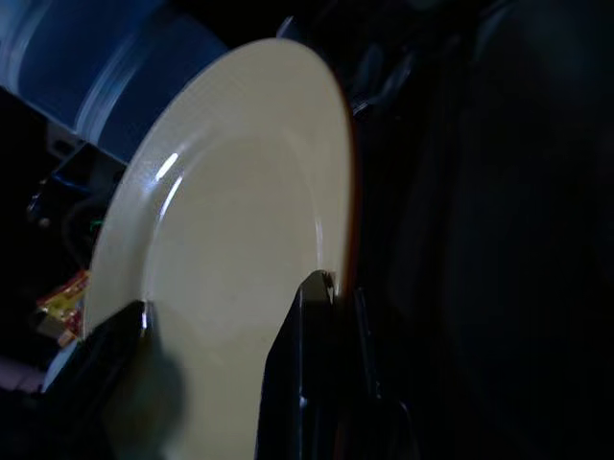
Who's closer to the camera, the spot at pixel (158, 388) or the spot at pixel (295, 53)? spot at pixel (295, 53)
The spot at pixel (220, 134) vs the spot at pixel (353, 236): how much deeper into the scene is the first in mm? Number only. 105
nearer the camera? the spot at pixel (355, 215) or the spot at pixel (247, 303) spot at pixel (355, 215)
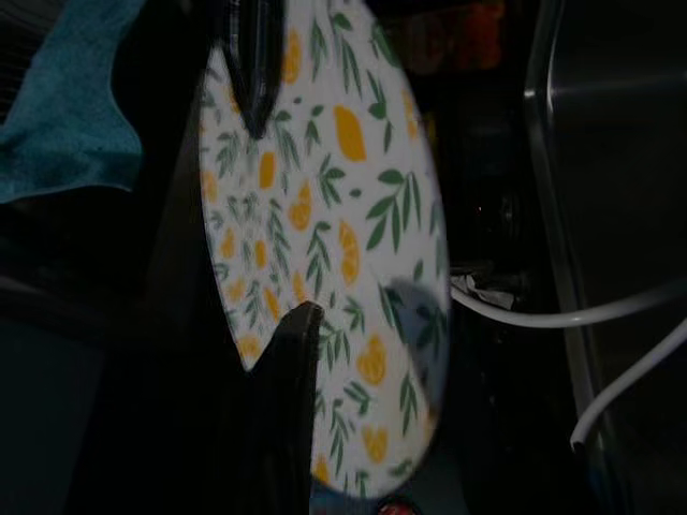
Who's closer to the camera, the spot at pixel (210, 136) or the spot at pixel (262, 126)? spot at pixel (262, 126)
The spot at pixel (553, 171) vs the spot at pixel (274, 173): how much deeper into the scene is the first in mm? Number only. 322
nearer the camera? the spot at pixel (315, 222) or the spot at pixel (482, 402) spot at pixel (482, 402)
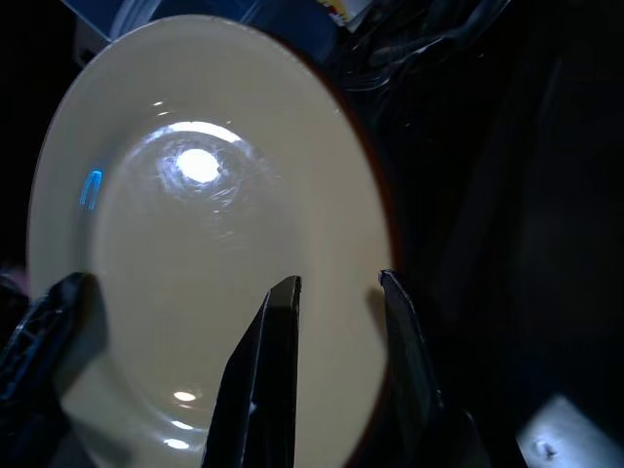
The spot at pixel (125, 183) vs the spot at pixel (229, 200): how much deeper into the scene is the first in mm? Number only. 35
